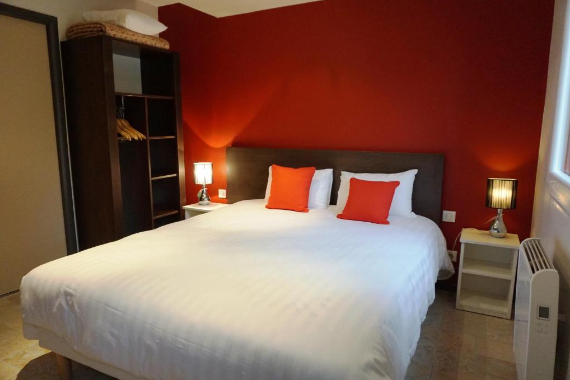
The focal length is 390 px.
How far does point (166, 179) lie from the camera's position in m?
4.23

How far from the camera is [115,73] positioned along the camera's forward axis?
374 cm

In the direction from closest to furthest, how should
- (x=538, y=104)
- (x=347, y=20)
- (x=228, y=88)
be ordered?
(x=538, y=104)
(x=347, y=20)
(x=228, y=88)

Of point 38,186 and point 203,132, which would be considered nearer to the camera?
point 38,186

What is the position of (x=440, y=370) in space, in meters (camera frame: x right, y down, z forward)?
(0.88, 1.03, 2.20)

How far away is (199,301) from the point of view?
161cm

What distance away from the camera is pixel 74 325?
1.81 m

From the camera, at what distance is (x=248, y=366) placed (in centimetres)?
136

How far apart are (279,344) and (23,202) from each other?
2.84 metres

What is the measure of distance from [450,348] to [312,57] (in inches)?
104

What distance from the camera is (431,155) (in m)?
3.15

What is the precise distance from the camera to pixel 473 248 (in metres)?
3.14

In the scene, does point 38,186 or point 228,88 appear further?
point 228,88

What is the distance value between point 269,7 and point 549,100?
2432 mm

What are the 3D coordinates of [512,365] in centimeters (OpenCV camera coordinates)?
(131, 102, 224)

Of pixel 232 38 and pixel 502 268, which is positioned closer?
pixel 502 268

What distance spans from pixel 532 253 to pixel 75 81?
3.59 m

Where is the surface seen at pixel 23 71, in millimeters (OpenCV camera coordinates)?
(-2084, -943, 3094)

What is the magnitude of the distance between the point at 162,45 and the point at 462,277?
3.40 meters

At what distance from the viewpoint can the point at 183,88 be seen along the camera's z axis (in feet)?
14.2

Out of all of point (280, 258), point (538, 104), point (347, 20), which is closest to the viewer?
point (280, 258)

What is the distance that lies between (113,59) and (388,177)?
2.81 meters

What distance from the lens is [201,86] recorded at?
13.8 ft
